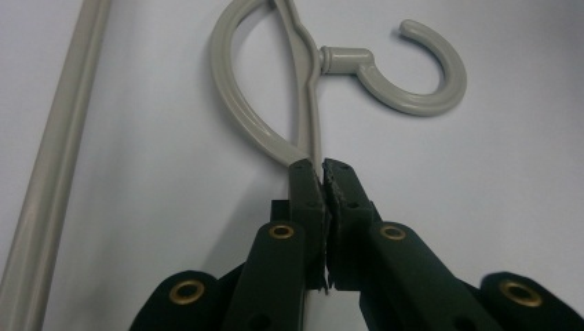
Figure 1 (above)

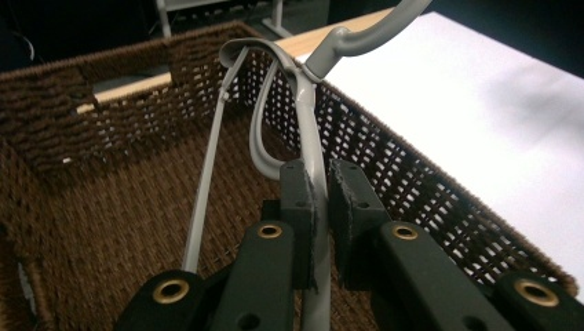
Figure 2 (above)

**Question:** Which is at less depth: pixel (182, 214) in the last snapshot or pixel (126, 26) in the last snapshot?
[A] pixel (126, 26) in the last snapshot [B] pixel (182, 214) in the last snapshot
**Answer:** B

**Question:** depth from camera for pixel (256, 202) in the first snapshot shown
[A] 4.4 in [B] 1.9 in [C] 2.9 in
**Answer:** A

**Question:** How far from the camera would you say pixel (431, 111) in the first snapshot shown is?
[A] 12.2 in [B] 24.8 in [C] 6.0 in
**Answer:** C

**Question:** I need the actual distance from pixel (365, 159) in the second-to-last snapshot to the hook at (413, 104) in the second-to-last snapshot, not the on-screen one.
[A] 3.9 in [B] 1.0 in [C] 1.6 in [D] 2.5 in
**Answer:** C

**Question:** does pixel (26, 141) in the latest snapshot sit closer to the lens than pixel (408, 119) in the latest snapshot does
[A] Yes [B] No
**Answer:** A

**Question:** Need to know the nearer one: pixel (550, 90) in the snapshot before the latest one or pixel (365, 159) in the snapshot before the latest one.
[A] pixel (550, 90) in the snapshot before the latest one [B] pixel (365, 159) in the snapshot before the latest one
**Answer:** B

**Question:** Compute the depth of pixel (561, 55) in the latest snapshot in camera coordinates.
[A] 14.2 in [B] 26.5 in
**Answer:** B

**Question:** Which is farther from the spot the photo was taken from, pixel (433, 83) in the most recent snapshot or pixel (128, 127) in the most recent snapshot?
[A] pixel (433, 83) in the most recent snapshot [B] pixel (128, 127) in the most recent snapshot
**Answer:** A

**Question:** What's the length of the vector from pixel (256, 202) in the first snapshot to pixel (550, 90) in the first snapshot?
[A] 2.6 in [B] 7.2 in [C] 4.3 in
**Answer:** B

